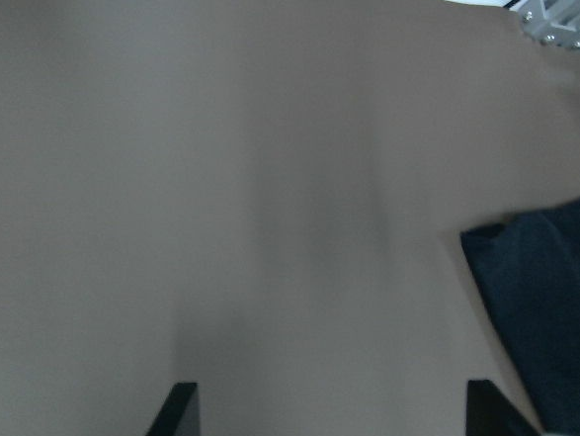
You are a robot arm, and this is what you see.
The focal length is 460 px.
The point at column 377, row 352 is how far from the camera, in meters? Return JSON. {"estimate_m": 0.27}
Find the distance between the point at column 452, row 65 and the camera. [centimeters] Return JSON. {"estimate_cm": 36}
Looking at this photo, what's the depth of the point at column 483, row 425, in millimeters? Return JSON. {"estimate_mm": 126}
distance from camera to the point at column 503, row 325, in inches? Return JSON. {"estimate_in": 11}
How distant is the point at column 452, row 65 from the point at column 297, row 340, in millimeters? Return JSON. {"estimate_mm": 245}
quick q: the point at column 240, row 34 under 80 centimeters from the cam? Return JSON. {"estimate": true}
